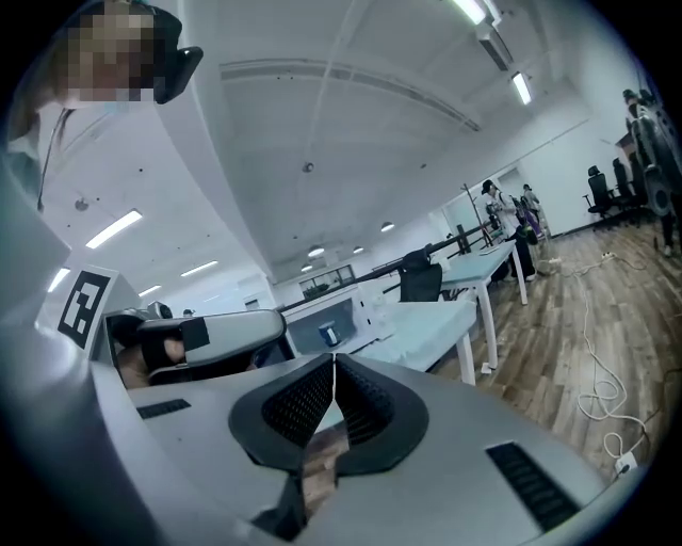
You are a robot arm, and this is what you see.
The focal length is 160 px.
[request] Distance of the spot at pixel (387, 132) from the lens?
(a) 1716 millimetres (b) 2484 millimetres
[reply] b
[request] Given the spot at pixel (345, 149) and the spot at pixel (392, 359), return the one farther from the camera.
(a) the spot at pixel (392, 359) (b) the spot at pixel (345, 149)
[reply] b
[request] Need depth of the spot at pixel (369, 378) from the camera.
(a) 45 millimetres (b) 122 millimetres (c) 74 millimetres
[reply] c
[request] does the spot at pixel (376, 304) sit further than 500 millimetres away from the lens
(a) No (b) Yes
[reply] b
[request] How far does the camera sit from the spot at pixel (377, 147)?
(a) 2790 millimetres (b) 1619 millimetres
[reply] a
